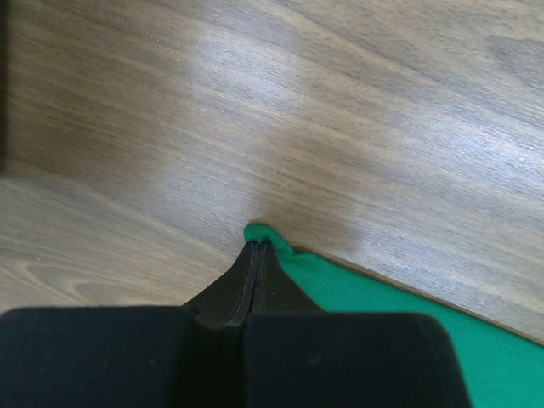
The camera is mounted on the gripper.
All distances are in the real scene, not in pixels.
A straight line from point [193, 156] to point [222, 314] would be 86 millimeters long.
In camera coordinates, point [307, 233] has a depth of 148 millimeters.
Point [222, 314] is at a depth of 73 millimeters.
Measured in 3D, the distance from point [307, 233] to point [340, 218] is 16 millimeters.
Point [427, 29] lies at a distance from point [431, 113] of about 29 millimeters.
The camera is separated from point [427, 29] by 113 millimeters.
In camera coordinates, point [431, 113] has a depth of 123 millimeters.
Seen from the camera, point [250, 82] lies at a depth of 128 millimeters.
